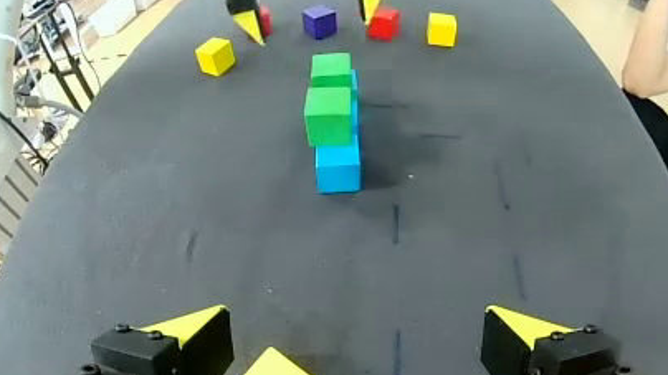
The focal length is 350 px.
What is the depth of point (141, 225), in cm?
23.4
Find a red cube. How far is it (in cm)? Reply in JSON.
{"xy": [382, 27], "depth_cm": 37.5}
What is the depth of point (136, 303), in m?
0.196
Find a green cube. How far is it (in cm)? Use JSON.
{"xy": [328, 106], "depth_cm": 22.2}
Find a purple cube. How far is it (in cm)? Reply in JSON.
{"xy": [319, 18], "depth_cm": 36.7}
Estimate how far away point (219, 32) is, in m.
0.414
